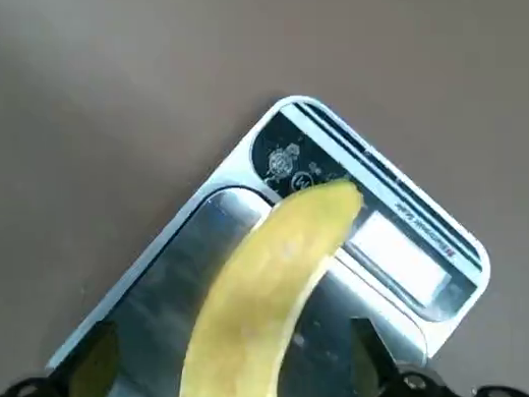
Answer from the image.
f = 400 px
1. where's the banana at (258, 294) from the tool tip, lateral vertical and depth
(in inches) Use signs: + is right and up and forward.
(0.3, 0.4, 0.1)
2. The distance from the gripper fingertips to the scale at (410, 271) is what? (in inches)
3.8
